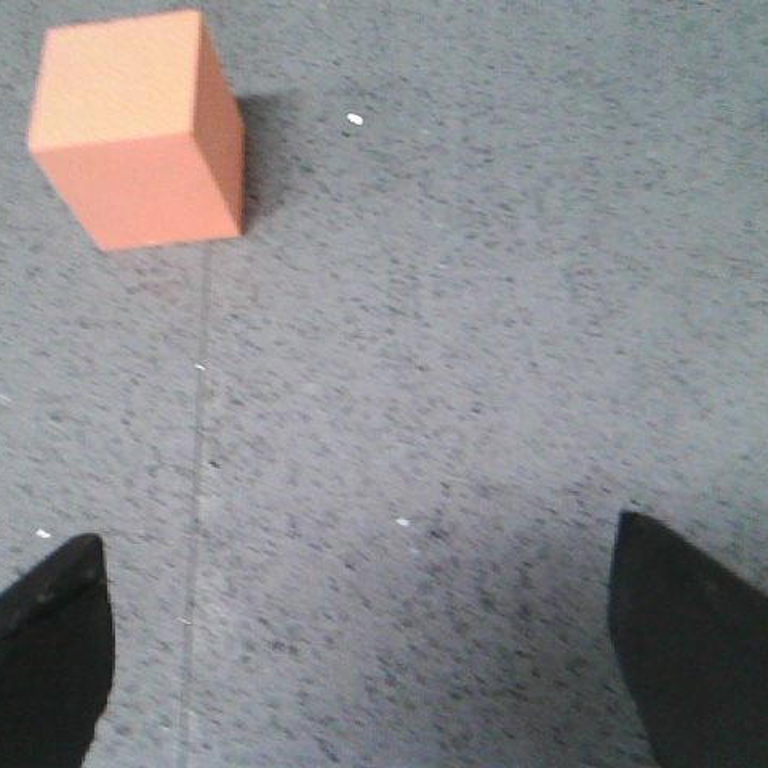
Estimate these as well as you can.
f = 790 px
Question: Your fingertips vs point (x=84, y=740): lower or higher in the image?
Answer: Higher.

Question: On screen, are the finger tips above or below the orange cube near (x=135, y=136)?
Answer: Below.

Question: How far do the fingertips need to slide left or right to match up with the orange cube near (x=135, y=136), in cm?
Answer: 7.7cm left.

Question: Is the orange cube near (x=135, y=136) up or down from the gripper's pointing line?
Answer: Up.

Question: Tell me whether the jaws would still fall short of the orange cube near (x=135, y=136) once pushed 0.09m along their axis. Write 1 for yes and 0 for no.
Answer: 1

